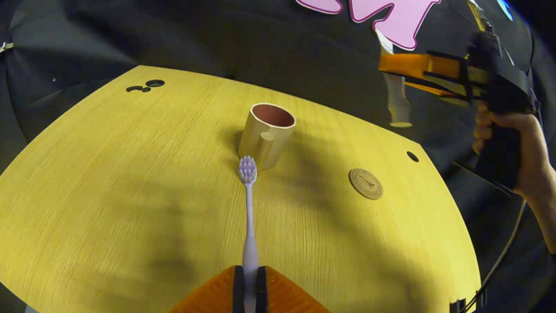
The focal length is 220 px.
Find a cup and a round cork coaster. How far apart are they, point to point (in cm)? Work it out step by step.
Cup: at (267, 129), depth: about 31.3 cm
Round cork coaster: at (365, 183), depth: about 41.9 cm
Difference in the image plane: about 23.6 cm
Depth difference = 41.9 - 31.3 = 10.6 cm
Distance = sqrt(difference in the image plane^2 + depth difference^2) = sqrt(23.6^2 + 10.6^2) = 25.9 cm
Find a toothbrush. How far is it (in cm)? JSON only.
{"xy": [245, 166], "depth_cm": 16.7}
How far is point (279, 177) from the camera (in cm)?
36.8
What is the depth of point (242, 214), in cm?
29.4
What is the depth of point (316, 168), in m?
0.412
